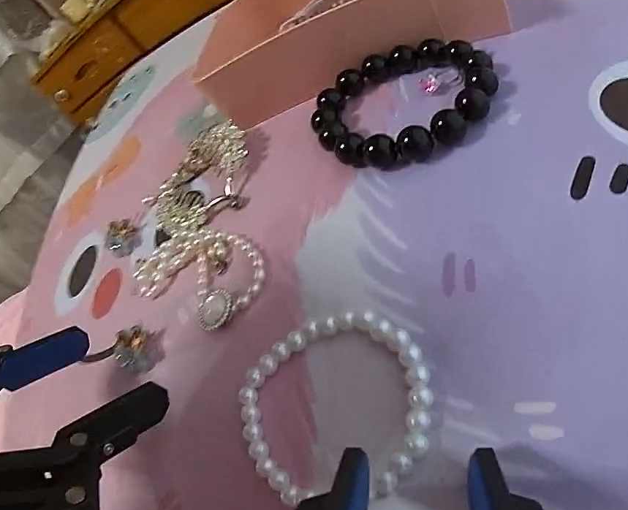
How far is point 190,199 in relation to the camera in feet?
0.831

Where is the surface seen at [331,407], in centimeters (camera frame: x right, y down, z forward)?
(0.5, 5.2, 14.8)

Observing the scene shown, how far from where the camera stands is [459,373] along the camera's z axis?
5.12 inches

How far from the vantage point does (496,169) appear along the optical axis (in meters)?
0.162

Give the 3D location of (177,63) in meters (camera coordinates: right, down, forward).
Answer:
(-0.152, -0.204, 0.429)

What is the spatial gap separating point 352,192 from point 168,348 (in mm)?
114

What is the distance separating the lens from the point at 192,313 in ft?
0.691

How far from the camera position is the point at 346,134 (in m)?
0.197

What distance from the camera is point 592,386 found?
0.348 feet

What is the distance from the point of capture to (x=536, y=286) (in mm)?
131

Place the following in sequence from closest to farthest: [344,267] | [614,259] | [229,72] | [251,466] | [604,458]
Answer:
1. [604,458]
2. [614,259]
3. [251,466]
4. [344,267]
5. [229,72]

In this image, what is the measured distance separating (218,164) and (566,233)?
0.197m

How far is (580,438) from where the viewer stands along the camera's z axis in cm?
10.1

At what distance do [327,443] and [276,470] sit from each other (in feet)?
0.073

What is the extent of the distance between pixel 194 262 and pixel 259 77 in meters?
0.106

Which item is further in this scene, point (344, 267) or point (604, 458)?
point (344, 267)

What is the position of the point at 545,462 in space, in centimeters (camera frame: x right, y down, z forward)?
(6.4, 5.7, 10.3)

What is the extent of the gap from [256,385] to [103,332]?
138 mm

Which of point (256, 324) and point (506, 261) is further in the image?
point (256, 324)

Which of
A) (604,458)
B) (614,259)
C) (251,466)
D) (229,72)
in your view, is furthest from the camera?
(229,72)

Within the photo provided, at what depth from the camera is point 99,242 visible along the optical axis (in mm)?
313

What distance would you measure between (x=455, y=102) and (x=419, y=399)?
123mm

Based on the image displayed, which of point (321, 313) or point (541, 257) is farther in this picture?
point (321, 313)
